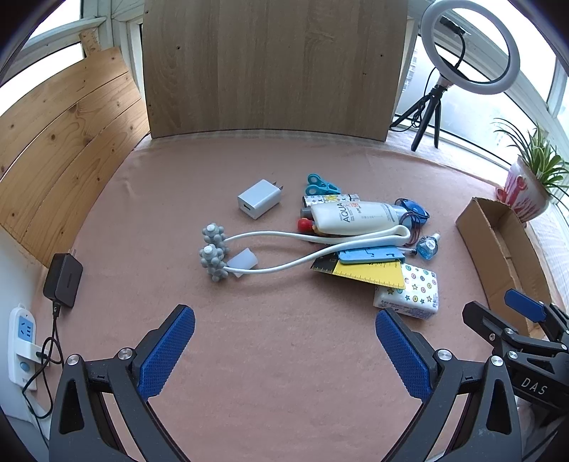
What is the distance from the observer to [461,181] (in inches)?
15.46

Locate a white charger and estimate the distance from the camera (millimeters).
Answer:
(260, 197), 258 millimeters

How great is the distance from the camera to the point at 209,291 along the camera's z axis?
0.682 feet

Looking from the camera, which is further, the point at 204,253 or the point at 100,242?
the point at 100,242

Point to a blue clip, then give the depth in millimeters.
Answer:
(319,185), 297 millimeters

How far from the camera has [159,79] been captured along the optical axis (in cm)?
29.8

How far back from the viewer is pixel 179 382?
0.151 meters

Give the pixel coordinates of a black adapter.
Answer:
(64, 279)

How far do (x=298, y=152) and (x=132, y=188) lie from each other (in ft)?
0.964

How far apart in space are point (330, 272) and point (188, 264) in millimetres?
152

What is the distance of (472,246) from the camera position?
0.881 feet

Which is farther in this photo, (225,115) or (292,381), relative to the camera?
(225,115)

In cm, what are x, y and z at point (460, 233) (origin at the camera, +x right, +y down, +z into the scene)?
(29.5, -1.5, 28.6)

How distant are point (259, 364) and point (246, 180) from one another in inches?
9.64

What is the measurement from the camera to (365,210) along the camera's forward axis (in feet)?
0.779

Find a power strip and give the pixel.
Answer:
(21,341)

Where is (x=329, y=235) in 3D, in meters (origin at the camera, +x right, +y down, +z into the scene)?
(0.049, -0.008, 0.245)

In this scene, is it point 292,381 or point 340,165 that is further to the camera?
point 340,165

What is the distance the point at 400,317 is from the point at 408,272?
5.0cm

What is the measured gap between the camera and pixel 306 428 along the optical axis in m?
0.138

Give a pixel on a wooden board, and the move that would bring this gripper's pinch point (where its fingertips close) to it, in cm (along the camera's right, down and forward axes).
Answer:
[266, 67], offset (-3.7, -37.2, 19.1)

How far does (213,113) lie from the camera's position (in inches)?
14.92
